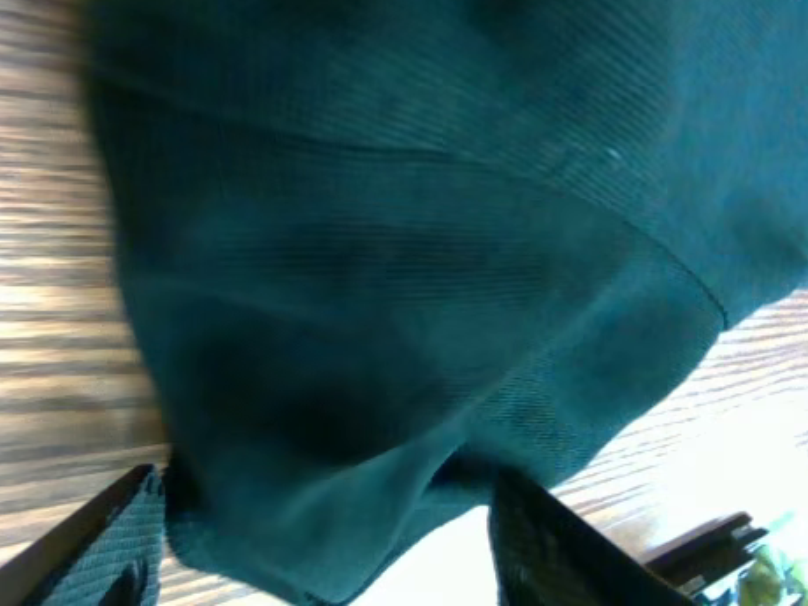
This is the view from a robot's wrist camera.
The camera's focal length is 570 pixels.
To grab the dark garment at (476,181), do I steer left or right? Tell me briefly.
The dark garment at (476,181)? right.

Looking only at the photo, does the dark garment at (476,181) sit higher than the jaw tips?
Yes.

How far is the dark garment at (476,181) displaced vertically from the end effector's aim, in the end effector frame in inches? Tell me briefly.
Nudge it 1.9 inches up.

